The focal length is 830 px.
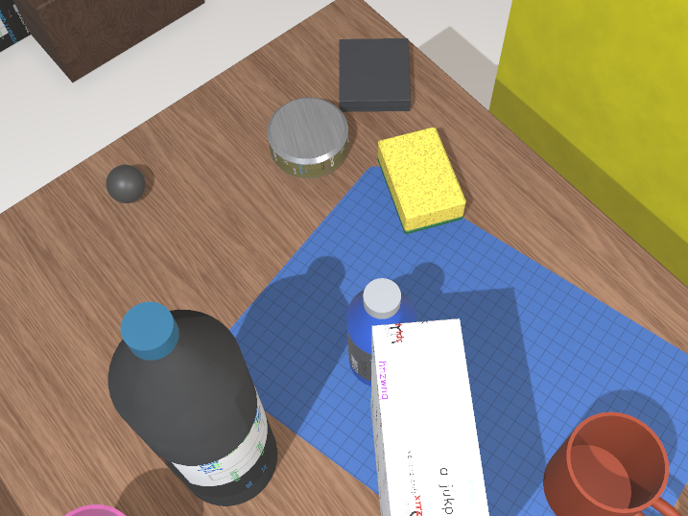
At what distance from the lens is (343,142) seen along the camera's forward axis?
2.828 ft

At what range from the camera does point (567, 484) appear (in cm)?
65.4

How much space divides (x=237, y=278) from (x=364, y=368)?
0.173m

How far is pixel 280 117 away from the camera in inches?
34.46

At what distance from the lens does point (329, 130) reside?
86.6cm

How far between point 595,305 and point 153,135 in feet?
1.634

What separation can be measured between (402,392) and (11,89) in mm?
1599

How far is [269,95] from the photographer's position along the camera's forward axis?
3.059 feet

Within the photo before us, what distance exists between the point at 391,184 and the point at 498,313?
167 mm

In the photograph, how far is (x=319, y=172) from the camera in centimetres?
86.9

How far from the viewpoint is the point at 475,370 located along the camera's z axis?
0.780m

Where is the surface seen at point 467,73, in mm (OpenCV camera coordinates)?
(277, -413, 1863)

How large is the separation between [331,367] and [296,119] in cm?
26.7

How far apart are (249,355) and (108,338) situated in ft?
0.456

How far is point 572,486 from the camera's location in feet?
2.113

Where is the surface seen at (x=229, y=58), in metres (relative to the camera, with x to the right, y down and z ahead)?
(-0.259, -0.452, 1.898)

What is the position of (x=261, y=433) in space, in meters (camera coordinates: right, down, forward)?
(-0.064, 0.135, 0.643)

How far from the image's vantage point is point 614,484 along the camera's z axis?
0.725m
